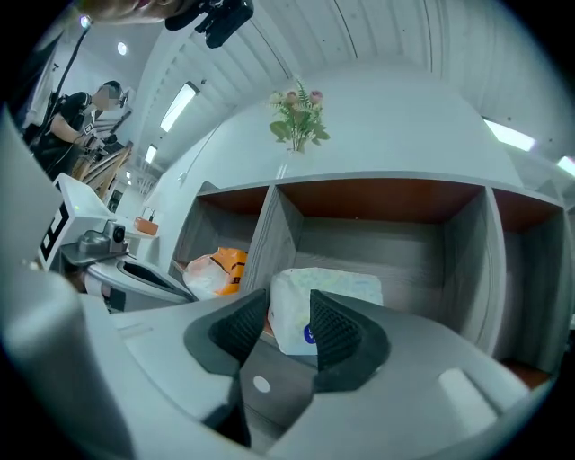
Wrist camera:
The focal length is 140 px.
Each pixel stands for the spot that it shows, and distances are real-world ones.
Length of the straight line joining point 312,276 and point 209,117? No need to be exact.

248 centimeters.

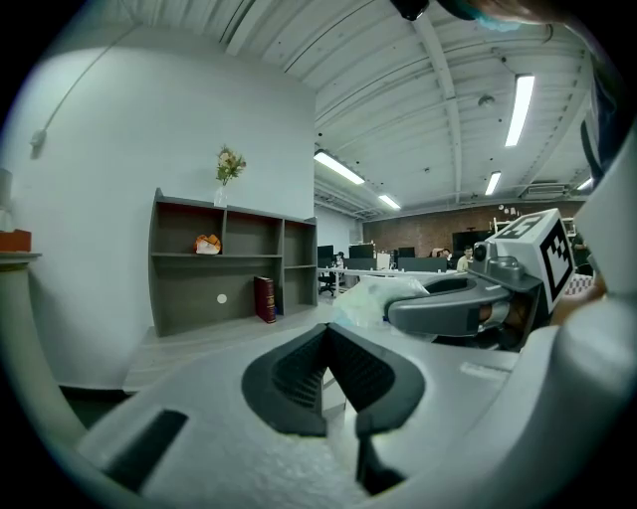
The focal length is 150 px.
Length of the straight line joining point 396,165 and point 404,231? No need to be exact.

276 centimeters.

